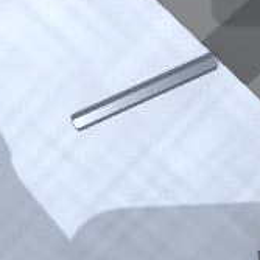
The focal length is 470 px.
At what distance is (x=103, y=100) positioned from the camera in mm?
134

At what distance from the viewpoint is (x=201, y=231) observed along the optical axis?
14.5 cm

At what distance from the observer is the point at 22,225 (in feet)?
0.475

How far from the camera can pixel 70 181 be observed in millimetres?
142

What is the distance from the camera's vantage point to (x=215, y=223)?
144 mm

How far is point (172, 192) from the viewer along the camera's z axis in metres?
0.142
